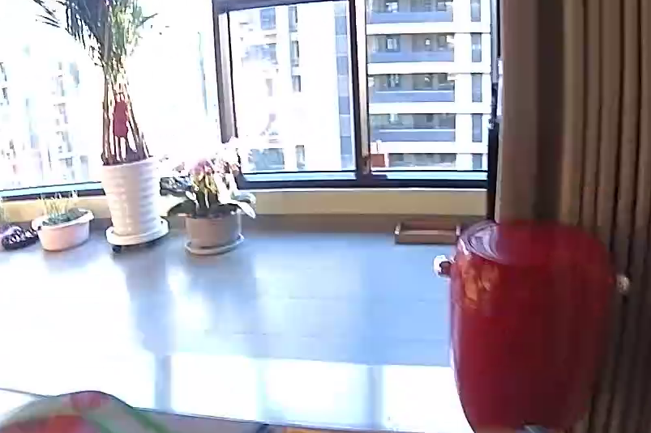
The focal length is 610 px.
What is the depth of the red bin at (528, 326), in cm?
97.1
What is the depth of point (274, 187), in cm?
312.1
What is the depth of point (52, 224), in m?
2.919
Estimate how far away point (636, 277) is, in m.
1.008
